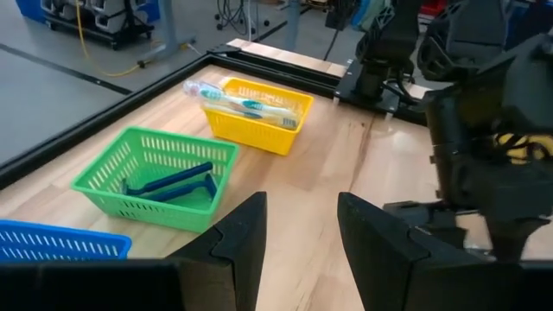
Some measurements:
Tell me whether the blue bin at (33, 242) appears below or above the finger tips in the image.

below

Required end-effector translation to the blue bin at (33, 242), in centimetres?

23.6 cm to the left, 10.4 cm down, 11.5 cm forward

